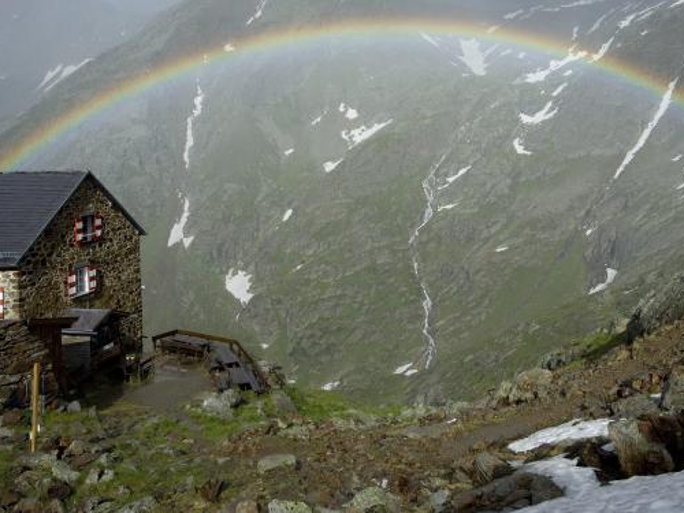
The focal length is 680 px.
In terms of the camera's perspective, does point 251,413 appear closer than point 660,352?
No

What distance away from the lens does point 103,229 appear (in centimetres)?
3844

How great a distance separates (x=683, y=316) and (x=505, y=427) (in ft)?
30.5

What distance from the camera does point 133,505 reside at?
16.4 meters

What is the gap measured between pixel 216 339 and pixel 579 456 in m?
28.0

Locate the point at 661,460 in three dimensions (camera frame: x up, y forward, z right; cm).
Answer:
(-317, 1018, 497)

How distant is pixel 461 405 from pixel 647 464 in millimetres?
15841

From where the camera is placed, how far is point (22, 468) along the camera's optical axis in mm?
19527

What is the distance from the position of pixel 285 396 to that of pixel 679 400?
64.8ft

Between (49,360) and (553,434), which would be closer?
(553,434)

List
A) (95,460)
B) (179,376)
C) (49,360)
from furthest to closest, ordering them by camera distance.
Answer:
1. (179,376)
2. (49,360)
3. (95,460)

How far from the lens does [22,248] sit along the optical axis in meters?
32.0

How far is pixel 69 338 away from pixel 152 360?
4538 millimetres

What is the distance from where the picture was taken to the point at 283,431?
22266 mm

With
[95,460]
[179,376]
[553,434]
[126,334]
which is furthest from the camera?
[126,334]

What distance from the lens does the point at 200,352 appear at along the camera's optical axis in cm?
3696

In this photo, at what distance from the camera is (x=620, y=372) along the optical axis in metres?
20.2

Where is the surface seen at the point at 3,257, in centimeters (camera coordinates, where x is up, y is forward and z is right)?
(-6, 3172, -1513)

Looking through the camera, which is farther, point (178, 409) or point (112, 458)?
point (178, 409)

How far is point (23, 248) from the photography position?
32.0m

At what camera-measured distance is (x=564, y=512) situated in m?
9.52

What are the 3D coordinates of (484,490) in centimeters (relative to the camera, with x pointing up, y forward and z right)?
(-419, 1197, 256)

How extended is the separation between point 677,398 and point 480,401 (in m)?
13.7
